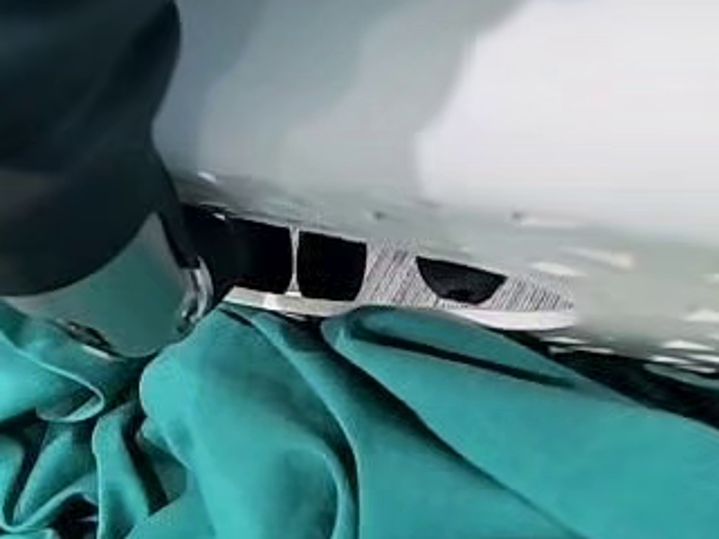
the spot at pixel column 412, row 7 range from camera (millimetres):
65
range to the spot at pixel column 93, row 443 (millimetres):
146
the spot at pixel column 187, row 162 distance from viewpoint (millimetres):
82
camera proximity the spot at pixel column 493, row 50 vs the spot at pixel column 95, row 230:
spot at pixel column 493, row 50
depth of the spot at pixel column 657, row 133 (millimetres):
59
